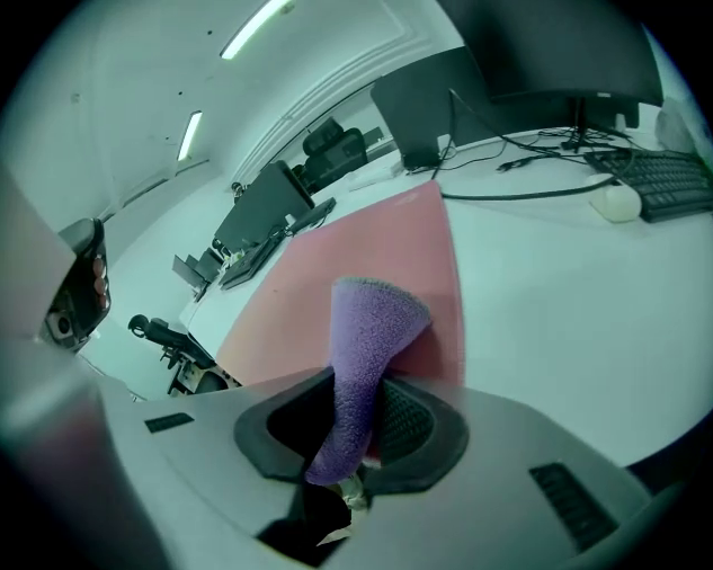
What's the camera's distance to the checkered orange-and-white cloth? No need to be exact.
no checkered orange-and-white cloth in this image

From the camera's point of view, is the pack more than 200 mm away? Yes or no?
not in the image

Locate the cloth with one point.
column 365, row 336

